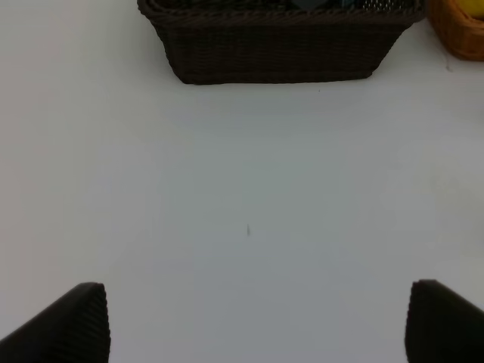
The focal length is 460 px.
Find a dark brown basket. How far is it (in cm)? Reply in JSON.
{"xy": [219, 41], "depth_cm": 47.8}
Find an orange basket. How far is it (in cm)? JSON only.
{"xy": [461, 32], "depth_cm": 54.9}
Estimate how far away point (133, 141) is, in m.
0.482
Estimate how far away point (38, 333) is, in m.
0.092
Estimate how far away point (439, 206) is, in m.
0.458
